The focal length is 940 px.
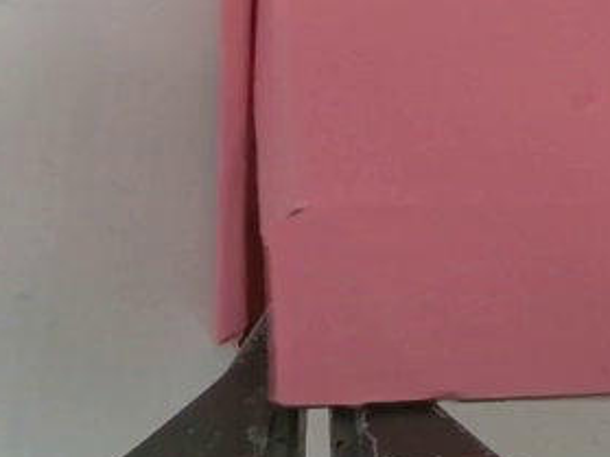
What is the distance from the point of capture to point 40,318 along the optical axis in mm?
169

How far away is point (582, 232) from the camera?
0.116 m

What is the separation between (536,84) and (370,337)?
4.9 centimetres

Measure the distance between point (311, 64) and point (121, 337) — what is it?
0.223 ft

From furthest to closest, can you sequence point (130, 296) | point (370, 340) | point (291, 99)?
point (130, 296) → point (291, 99) → point (370, 340)

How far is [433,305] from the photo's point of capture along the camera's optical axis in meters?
0.107

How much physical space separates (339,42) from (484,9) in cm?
2.4

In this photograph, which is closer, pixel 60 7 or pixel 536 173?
pixel 536 173

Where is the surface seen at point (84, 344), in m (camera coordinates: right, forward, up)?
(-0.039, 0.169, -0.021)

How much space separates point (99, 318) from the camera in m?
0.170

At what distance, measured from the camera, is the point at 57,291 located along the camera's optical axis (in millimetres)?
170

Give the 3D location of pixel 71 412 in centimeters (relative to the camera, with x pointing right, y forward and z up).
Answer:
(-4.1, 16.7, -3.2)

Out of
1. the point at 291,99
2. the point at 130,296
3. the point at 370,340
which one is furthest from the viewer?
the point at 130,296

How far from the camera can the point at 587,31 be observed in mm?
139

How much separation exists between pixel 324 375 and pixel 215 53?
0.096m

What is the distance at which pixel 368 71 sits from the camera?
0.129 metres

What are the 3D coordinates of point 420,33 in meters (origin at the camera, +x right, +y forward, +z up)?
(0.017, 0.135, 0.028)

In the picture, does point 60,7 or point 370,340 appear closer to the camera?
point 370,340

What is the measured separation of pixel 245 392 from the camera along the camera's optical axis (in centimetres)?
10.4

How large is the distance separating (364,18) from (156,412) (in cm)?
7.9

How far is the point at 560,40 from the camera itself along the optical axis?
0.450 feet
